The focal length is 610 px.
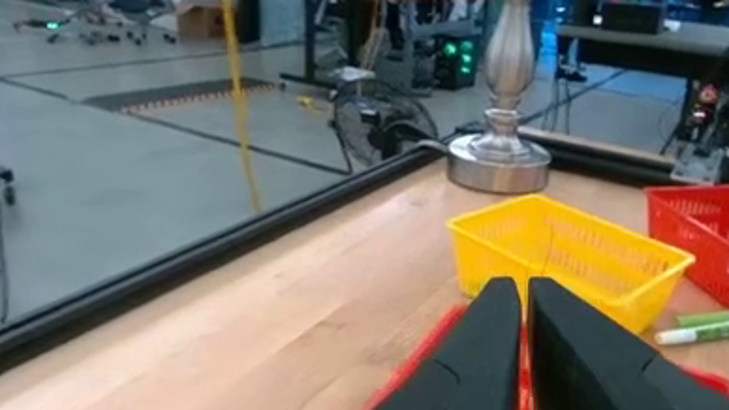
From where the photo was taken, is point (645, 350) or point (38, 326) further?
point (38, 326)

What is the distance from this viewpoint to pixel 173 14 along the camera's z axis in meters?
5.648

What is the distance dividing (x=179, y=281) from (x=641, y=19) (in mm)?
986

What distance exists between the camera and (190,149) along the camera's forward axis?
3278 millimetres

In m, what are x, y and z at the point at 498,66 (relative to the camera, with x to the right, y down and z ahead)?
(0.157, -0.161, 0.691)

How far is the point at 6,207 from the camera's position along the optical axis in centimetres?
253.1

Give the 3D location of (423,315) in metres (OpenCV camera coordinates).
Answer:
(0.045, 0.082, 0.454)

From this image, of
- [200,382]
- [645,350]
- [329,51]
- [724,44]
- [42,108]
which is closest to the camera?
[645,350]

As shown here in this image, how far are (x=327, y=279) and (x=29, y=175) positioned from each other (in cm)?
274.6

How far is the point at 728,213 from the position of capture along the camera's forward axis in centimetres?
56.0

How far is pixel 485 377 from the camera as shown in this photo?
0.222ft

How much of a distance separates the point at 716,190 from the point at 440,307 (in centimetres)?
32.1

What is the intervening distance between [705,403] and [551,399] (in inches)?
1.11

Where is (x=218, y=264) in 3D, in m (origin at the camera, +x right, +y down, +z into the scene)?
(-0.115, 0.048, 0.519)

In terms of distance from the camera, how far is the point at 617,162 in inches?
30.20

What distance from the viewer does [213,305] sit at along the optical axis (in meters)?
0.465

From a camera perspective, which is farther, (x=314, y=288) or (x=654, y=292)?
(x=314, y=288)

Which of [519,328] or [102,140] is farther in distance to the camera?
[102,140]

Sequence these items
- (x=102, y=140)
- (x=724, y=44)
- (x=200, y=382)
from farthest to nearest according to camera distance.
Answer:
(x=102, y=140) → (x=724, y=44) → (x=200, y=382)

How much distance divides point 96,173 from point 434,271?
2.702m

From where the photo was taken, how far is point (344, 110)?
320.2cm

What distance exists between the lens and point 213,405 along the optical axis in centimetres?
36.5

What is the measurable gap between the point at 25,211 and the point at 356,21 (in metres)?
2.793
